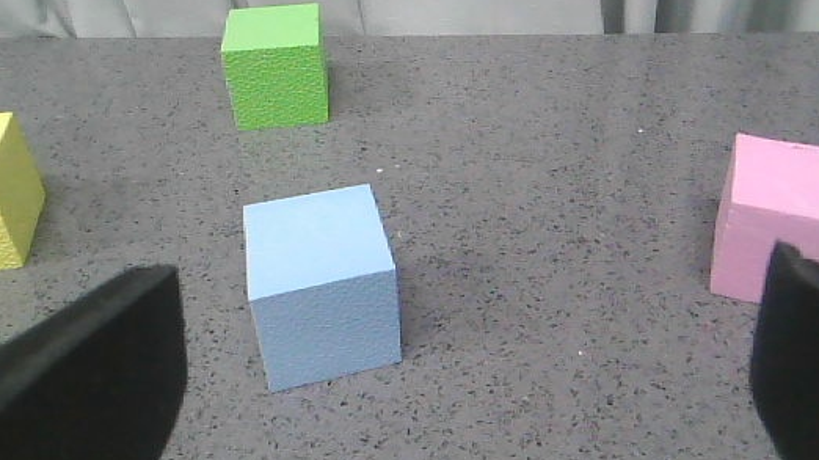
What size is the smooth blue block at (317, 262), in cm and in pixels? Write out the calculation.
Physical size ~ 8.3 cm
Edge pixels: (306, 195), (338, 375)
Size in the image = sqrt((338 - 306)**2 + (375 - 195)**2) = 183 px
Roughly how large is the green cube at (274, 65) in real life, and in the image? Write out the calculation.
Physical size ~ 8.3 cm
Edge pixels: (269, 6), (280, 126)
Size in the image = sqrt((280 - 269)**2 + (126 - 6)**2) = 121 px
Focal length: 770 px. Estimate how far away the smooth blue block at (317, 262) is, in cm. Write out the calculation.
Distance = focal length * physical size / size in the image = 770 * 8.3 / 183 = 34.9 cm
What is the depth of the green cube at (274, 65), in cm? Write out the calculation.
Distance = focal length * physical size / size in the image = 770 * 8.3 / 121 = 52.8 cm
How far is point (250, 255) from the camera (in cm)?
33.1
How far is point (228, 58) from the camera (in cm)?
48.5
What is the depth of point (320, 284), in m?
0.317
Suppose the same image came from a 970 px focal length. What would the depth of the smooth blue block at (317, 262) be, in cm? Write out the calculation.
Distance = focal length * physical size / size in the image = 970 * 8.3 / 183 = 44.0 cm
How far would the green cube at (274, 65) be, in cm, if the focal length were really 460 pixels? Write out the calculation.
Distance = focal length * physical size / size in the image = 460 * 8.3 / 121 = 31.6 cm
